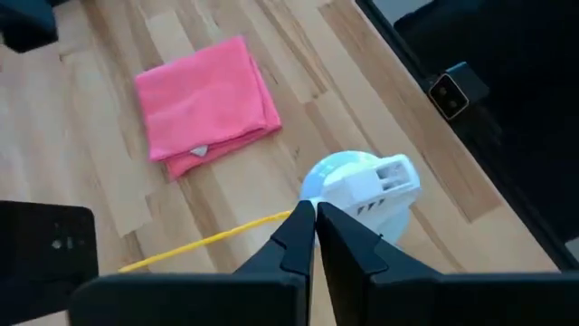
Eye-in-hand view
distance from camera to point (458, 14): 384 millimeters
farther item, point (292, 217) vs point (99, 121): Point (99, 121)
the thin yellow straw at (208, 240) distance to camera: 329 millimeters
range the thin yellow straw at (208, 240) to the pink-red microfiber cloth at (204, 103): 170 millimeters
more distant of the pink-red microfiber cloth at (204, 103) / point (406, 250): The pink-red microfiber cloth at (204, 103)
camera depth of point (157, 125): 368 millimeters
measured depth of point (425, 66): 368 millimeters
